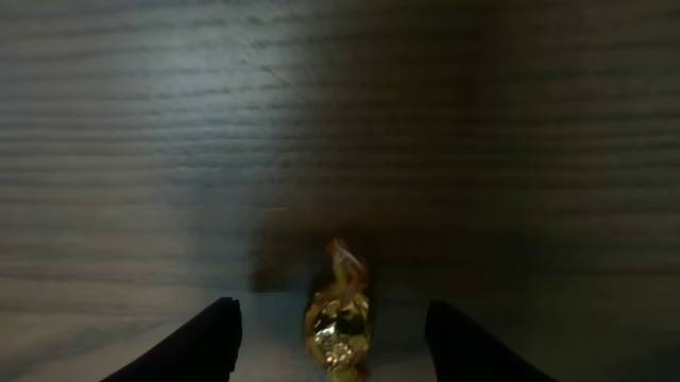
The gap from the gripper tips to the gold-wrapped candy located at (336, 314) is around 0.5 cm.
